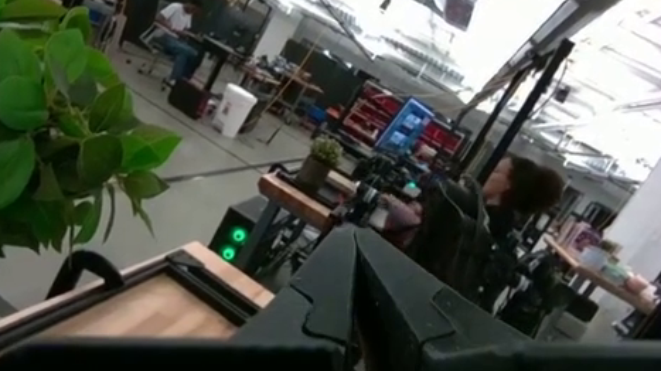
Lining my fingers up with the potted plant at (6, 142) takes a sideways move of 15.6 cm left.
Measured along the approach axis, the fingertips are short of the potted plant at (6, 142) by 10.8 cm.
